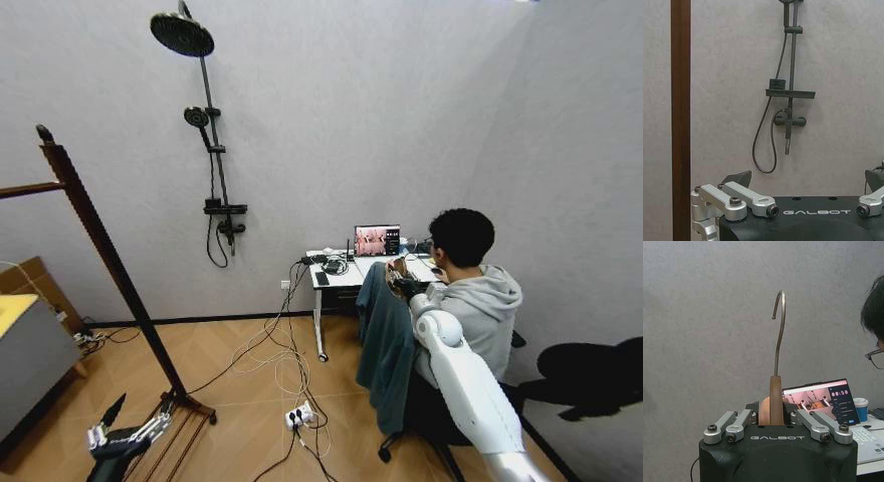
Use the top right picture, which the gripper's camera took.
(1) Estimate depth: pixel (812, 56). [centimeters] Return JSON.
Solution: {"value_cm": 143.1}
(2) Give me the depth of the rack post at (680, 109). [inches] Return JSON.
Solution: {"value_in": 28.8}
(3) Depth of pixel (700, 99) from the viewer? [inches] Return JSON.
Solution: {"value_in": 61.6}
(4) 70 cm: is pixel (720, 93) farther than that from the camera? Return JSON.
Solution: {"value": true}
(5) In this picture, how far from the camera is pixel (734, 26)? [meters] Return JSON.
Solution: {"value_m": 1.487}
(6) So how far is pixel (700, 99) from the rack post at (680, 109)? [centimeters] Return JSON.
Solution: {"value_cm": 85.2}
